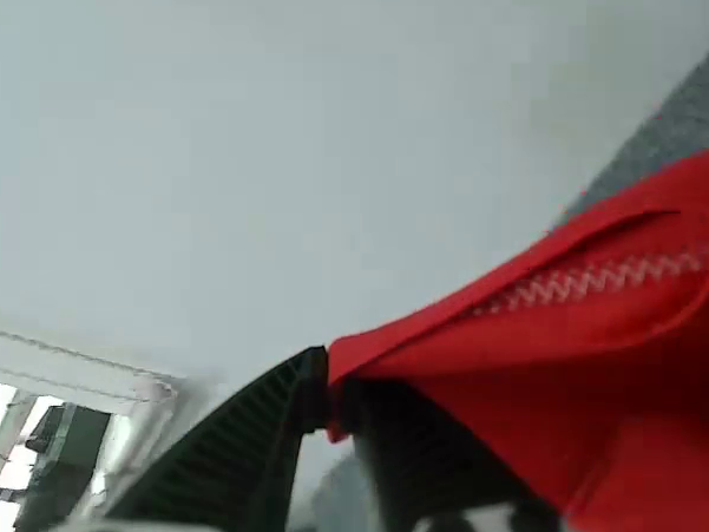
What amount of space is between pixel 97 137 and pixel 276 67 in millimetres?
139

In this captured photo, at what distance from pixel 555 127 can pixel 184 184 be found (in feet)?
1.000

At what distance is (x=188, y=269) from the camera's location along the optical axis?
468 millimetres

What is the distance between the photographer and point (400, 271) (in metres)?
0.511

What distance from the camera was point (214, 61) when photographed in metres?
0.369

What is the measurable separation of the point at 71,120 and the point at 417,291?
327mm

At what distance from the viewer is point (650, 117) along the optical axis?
42.2cm

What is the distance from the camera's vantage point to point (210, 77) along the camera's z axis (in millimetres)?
374

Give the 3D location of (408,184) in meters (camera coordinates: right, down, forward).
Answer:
(0.047, -0.070, 0.463)

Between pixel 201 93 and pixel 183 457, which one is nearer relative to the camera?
pixel 183 457

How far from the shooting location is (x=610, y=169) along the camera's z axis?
0.435 metres

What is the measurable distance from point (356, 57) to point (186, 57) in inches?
4.63

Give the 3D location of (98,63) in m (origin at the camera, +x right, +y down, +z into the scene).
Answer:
(-0.171, -0.135, 0.356)

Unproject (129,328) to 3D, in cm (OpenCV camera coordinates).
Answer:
(-20.9, 5.8, 49.5)

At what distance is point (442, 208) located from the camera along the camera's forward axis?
47.9cm

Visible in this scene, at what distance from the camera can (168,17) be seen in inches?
13.66

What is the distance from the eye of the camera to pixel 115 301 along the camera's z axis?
1.556ft

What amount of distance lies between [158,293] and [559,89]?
0.379 meters

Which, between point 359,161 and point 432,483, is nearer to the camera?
point 432,483

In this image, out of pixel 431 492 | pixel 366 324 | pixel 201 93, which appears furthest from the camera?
pixel 366 324

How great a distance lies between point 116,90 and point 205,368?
0.290m

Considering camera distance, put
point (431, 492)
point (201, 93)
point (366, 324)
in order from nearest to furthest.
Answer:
point (431, 492) < point (201, 93) < point (366, 324)

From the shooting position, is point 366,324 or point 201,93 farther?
point 366,324
